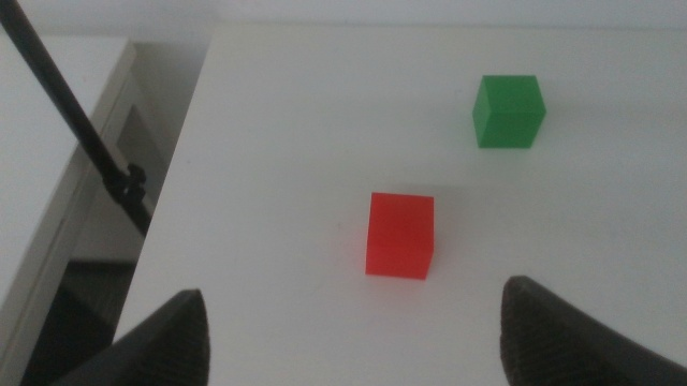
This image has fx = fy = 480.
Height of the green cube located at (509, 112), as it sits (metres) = 0.05
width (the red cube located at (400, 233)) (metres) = 0.05
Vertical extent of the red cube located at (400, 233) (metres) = 0.05
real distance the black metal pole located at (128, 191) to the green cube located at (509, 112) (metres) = 0.36
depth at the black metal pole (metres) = 0.47
